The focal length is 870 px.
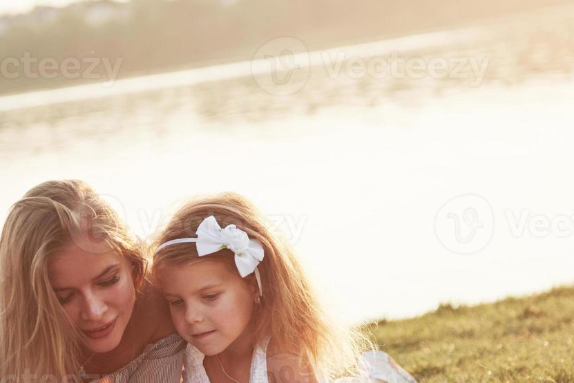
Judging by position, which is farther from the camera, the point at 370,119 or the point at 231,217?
the point at 370,119

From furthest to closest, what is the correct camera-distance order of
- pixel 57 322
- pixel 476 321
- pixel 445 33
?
pixel 445 33 → pixel 476 321 → pixel 57 322

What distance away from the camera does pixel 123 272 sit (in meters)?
3.63

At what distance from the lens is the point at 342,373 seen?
4.30 m

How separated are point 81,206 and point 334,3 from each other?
68389 millimetres

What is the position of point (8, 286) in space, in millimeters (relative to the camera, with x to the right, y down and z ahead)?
(-1103, 378, 3505)

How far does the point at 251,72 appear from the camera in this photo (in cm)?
3851

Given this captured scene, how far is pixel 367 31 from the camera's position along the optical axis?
64.5 m

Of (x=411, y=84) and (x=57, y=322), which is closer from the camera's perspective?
(x=57, y=322)

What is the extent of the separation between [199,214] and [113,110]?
2117 cm

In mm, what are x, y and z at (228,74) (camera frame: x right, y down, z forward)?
(-2552, -5107, 38838)

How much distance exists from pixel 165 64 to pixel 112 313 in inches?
1764

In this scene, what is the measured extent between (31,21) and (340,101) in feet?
88.6

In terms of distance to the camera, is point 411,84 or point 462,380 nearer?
point 462,380

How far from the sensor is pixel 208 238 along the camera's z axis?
3496mm

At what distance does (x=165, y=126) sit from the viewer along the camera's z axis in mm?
19110

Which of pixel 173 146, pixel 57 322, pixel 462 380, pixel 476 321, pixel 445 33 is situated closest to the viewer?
pixel 57 322

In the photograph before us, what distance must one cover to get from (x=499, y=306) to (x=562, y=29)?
31.7 metres

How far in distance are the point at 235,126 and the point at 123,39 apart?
32241 mm

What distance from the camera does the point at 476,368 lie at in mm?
4958

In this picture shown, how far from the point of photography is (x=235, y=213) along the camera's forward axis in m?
3.74

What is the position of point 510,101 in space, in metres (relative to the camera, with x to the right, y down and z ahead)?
(4.43, -1.77, 17.28)

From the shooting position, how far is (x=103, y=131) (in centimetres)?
1941
